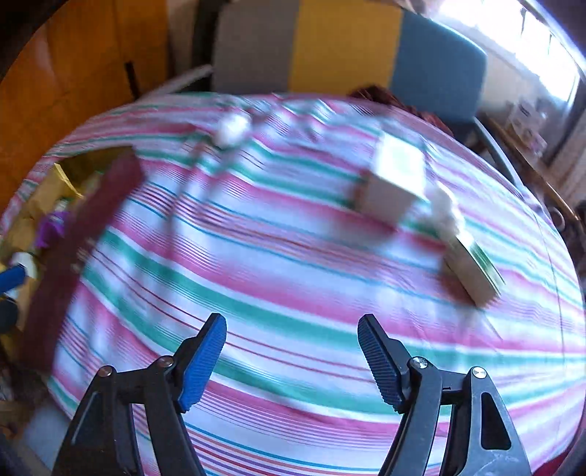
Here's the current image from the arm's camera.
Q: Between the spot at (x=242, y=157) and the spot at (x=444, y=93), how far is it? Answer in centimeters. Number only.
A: 83.8
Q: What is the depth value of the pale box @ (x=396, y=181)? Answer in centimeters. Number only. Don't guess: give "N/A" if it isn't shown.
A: 17.5
